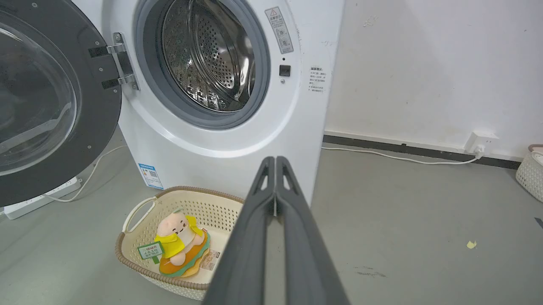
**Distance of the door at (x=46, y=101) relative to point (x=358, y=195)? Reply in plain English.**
The vector from point (x=358, y=195) to the door at (x=46, y=101) has a length of 91.2cm.

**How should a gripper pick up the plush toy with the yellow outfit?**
Grasp it gently around its soft body and lift it straight up.

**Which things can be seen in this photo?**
A white front-loading washing machine with its door open, a basket holding a plush toy, a white cable, a wall socket, part of another basket and a grey floor are in view.

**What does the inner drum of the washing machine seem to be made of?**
It seems to be made of shiny, perforated metal.

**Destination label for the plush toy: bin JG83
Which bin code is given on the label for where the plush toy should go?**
Bin JG83

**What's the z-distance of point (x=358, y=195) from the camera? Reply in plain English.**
The depth of point (x=358, y=195) is 78.0cm.

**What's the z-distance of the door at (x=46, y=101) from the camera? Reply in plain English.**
The camera is separated from the door at (x=46, y=101) by 39.9cm.

